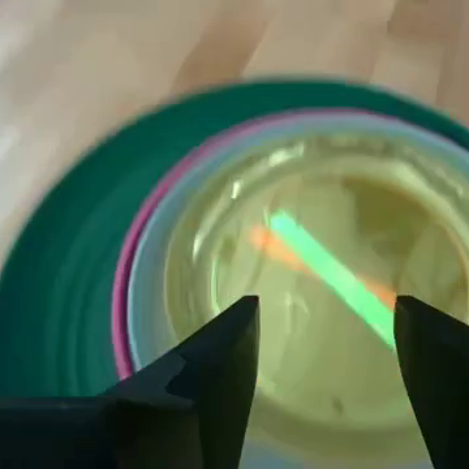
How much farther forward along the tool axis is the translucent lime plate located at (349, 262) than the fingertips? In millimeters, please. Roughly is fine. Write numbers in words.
one hundred three millimetres

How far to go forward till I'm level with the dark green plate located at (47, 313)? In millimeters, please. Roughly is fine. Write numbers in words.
seventy millimetres

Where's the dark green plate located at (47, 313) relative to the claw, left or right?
left

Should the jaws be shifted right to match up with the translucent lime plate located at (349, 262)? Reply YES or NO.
YES

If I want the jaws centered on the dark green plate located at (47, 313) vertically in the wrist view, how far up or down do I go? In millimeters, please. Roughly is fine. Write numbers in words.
forty-two millimetres down

